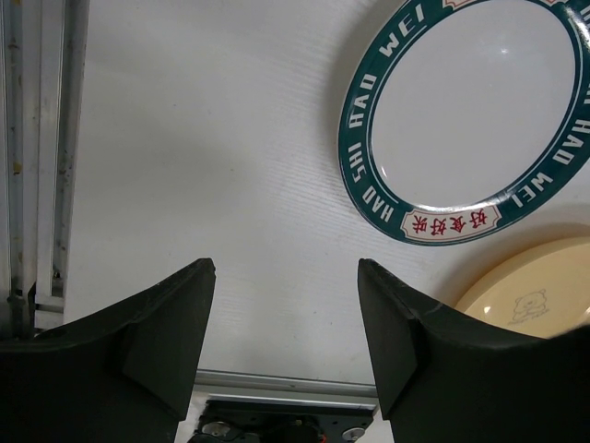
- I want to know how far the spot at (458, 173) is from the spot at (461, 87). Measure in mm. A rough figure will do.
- approx 58 millimeters
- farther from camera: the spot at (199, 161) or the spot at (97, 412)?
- My answer is the spot at (199, 161).
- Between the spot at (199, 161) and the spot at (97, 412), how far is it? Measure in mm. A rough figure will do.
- It's about 171 millimeters.
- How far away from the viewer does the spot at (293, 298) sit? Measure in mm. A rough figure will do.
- 300 millimeters from the camera.
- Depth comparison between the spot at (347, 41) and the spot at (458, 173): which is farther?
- The spot at (458, 173) sits farther back.
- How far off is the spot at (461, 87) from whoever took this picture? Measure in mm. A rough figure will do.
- Looks like 213 millimeters.
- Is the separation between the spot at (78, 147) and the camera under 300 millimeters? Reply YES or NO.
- YES.
